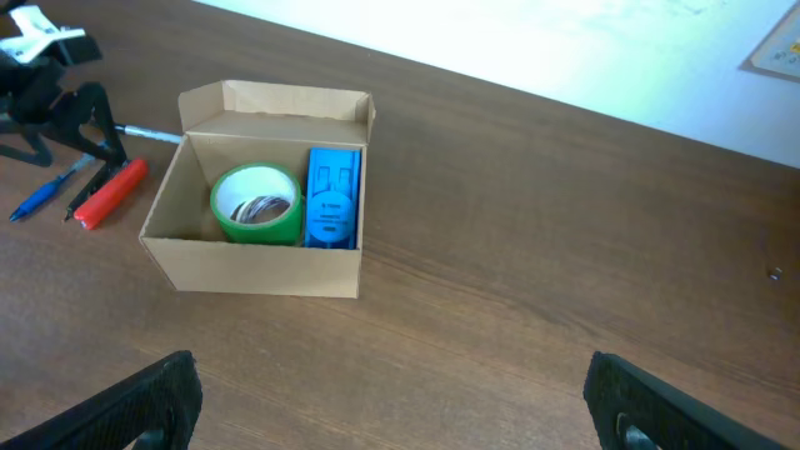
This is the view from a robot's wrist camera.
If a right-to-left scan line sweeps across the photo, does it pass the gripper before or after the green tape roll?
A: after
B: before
B
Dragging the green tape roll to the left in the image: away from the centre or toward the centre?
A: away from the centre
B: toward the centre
A
